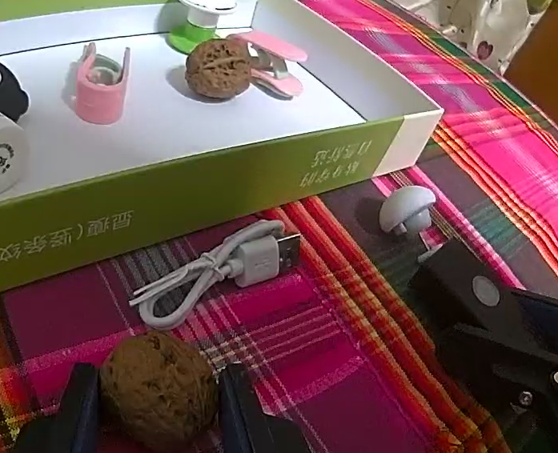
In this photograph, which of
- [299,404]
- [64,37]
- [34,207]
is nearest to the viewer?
[34,207]

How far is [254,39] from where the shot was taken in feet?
0.794

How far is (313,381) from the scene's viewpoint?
0.469 feet

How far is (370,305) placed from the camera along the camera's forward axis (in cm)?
17.2

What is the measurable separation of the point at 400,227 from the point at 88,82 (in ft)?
0.444

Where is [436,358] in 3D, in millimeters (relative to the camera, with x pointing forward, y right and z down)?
(161, 56, 44)

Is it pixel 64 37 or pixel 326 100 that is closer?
pixel 64 37

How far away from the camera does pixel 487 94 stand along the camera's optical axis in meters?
0.374

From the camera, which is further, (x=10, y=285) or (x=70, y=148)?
(x=70, y=148)

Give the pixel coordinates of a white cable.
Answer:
(223, 266)

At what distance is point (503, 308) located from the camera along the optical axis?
0.539ft

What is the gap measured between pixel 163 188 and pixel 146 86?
0.104 meters

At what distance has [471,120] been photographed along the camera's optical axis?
1.054 ft

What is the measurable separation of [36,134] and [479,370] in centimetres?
18.4

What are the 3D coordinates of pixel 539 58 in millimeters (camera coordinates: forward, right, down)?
(823, 520, -318)

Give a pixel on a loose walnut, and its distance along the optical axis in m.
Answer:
[157, 399], 0.102 m

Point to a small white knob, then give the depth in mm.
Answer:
[407,210], 188 mm

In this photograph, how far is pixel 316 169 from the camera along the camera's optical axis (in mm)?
184

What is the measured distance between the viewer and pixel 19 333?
12.1 centimetres

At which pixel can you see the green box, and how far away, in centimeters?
(79, 246), 13.3 centimeters

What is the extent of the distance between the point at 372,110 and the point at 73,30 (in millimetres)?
161
